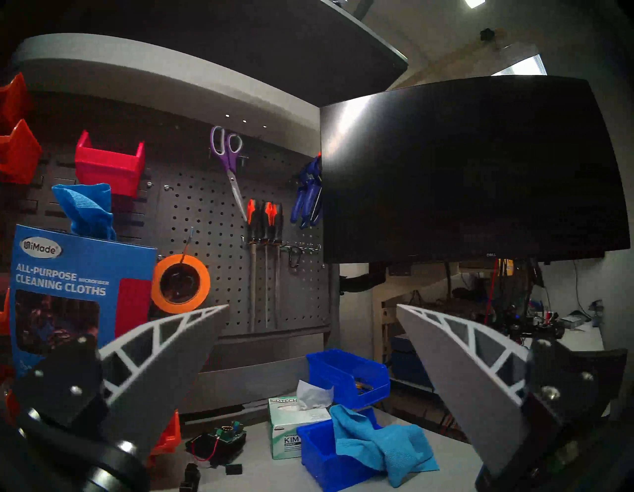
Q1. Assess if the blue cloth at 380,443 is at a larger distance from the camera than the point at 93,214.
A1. yes

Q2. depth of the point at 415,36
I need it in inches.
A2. Approximately 27.3 in.

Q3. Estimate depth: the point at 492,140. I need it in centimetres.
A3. Looks like 37.9 cm.

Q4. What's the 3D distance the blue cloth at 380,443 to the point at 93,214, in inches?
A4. 21.2 in

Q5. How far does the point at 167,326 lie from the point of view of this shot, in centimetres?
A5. 7.9 cm from the camera.

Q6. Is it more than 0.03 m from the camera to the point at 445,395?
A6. yes

